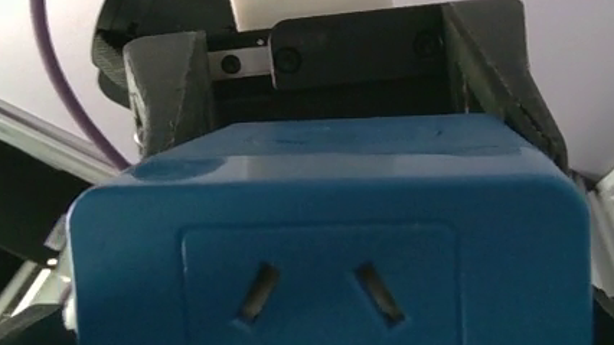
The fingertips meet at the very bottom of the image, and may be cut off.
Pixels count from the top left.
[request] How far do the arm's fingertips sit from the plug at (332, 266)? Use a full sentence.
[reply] The gap from the gripper tips to the plug at (332, 266) is around 3.4 centimetres.
